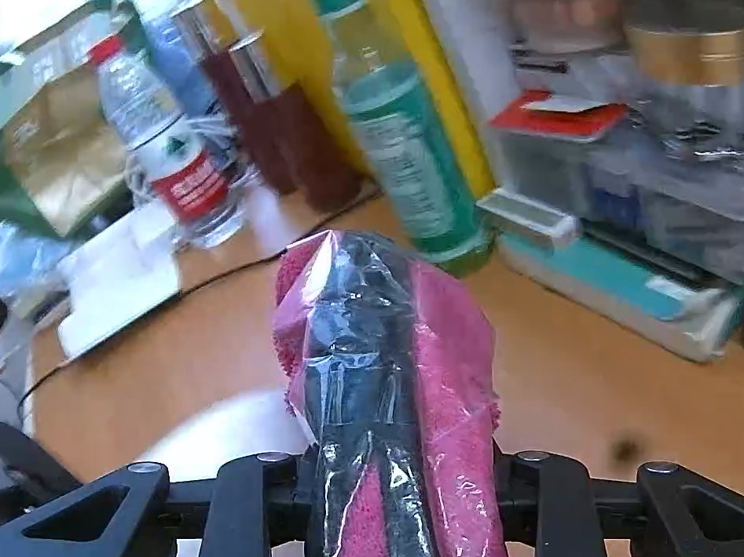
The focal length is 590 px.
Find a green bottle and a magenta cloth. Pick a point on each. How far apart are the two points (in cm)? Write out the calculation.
Green bottle: at (383, 95), depth ≈ 27.6 cm
Magenta cloth: at (467, 460), depth ≈ 9.5 cm
Offset in the image plane ≈ 12.9 cm
Depth offset = 27.6 - 9.5 = 18.1 cm
Distance = √(offset in the image plane² + depth offset²) = √(12.9² + 18.1²) = 22.2 cm
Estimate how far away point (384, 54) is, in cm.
26.9
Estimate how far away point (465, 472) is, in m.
0.094
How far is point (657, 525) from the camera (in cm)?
7.4
